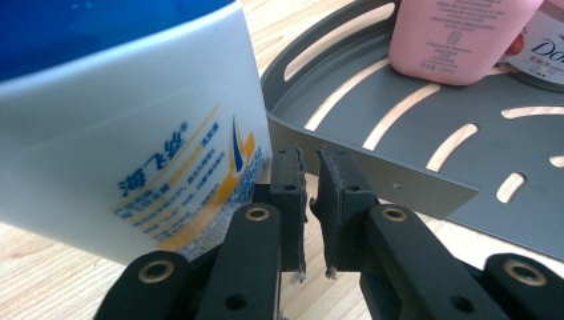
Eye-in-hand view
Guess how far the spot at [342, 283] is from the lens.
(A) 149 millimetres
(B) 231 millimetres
A
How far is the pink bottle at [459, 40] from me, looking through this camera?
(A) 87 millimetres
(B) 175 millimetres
B
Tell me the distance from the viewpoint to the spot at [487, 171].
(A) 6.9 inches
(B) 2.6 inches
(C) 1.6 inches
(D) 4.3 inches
A
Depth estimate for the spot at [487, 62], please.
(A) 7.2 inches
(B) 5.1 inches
A
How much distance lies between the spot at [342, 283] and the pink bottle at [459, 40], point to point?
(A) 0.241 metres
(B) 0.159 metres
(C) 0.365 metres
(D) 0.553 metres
B
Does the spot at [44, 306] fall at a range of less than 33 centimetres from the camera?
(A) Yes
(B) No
A
